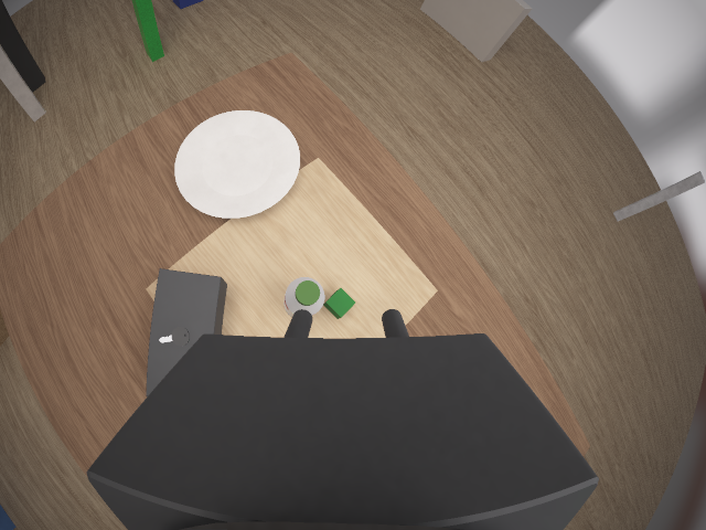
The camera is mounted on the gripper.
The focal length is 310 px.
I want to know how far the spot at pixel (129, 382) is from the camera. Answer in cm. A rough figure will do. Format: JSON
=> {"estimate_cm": 39}
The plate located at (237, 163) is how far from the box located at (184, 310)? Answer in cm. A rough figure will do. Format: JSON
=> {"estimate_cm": 27}
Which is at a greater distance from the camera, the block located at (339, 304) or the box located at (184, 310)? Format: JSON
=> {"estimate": "block"}
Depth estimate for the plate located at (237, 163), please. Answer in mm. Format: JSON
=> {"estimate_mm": 509}
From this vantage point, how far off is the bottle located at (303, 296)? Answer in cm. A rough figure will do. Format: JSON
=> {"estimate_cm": 37}
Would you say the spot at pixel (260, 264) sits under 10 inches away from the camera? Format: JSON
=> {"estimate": false}
